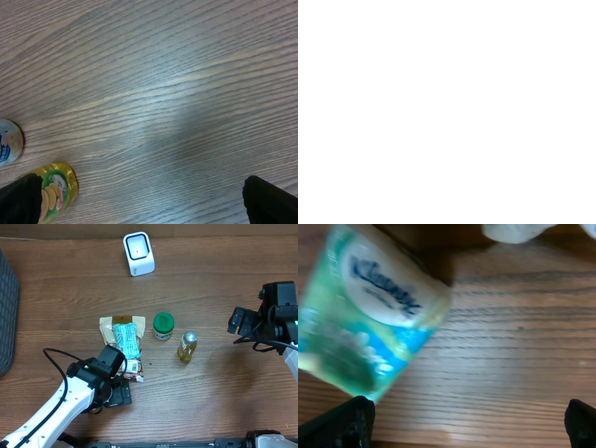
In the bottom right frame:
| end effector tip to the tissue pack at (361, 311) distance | 2.5 inches. |
